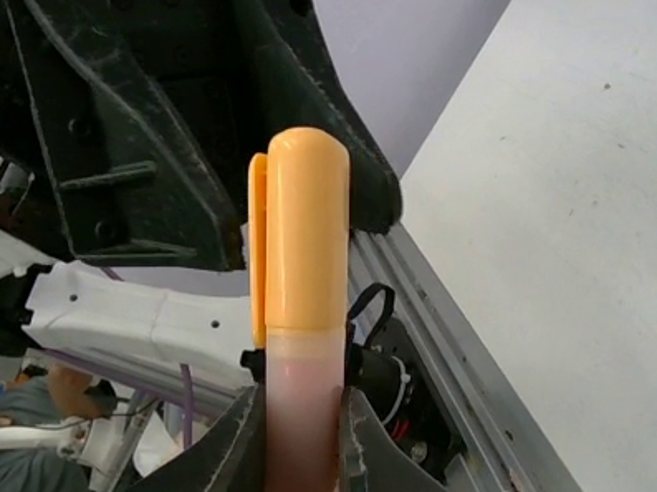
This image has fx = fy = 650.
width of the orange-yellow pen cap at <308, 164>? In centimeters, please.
1.6cm
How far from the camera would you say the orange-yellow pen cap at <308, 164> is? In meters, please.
0.126m
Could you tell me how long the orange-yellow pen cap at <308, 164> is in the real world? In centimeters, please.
3.9cm
